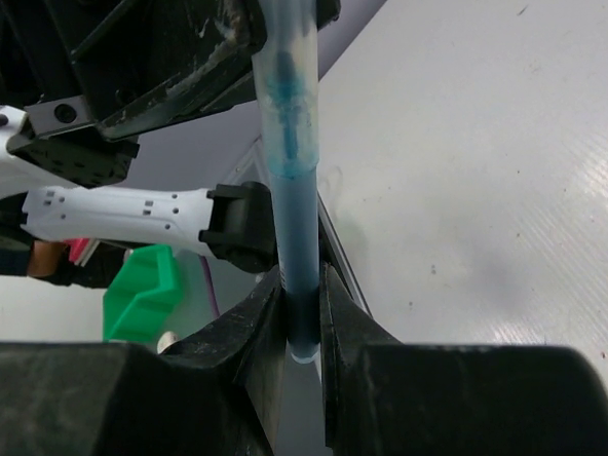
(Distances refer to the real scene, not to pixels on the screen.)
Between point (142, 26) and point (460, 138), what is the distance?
0.371 meters

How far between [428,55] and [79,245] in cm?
125.1

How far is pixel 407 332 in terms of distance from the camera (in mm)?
391

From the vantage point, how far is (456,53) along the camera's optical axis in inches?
17.74

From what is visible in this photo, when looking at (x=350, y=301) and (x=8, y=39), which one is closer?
(x=350, y=301)

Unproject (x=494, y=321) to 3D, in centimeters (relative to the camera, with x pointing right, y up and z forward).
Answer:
(15.9, -7.9, 33.1)

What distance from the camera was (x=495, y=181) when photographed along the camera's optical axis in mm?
368

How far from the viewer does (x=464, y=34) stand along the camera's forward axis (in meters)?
0.450

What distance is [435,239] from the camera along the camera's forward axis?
0.398m

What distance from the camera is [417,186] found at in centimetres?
43.5

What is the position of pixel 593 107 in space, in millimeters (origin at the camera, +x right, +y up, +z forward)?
(240, 100, 322)

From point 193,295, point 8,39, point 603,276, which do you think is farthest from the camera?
point 193,295

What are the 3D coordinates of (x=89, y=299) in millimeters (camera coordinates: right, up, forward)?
(-1007, -336, 1927)

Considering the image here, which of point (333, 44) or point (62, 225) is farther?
point (333, 44)

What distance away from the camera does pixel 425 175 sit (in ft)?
1.416

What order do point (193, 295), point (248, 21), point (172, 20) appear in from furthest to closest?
point (193, 295) → point (172, 20) → point (248, 21)

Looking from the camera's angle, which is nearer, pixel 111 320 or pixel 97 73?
pixel 97 73

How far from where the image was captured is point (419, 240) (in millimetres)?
413

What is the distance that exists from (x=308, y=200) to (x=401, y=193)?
1.212 feet

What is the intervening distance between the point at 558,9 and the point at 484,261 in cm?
25.4

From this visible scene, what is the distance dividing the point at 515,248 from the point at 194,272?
0.569 meters

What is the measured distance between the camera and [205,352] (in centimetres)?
7.3

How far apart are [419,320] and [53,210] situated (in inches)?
14.94
